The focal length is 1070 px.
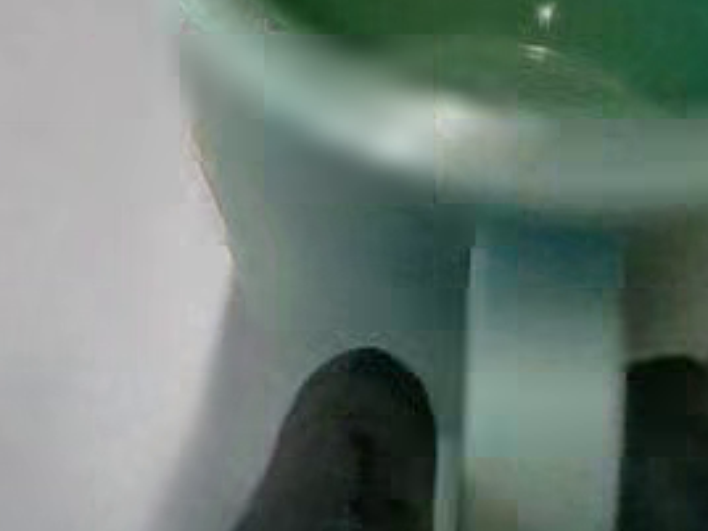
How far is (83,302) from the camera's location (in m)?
0.171

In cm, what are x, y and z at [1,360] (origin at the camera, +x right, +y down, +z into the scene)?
(-5.3, 1.4, 16.6)

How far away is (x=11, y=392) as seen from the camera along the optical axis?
162mm

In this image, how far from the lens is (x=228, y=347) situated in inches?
6.49

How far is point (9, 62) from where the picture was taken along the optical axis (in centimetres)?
20.0

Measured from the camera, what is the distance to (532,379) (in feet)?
0.247

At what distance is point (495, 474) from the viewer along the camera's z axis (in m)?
0.074

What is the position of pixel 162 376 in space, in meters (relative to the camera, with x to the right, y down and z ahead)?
(-0.028, 0.017, 0.163)

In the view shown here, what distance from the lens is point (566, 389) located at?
7.5 centimetres

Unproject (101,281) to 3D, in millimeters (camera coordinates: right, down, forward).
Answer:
(-39, 3, 173)

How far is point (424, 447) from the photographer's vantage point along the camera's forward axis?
0.074 m

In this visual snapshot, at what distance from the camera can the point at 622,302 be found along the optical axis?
7.7cm
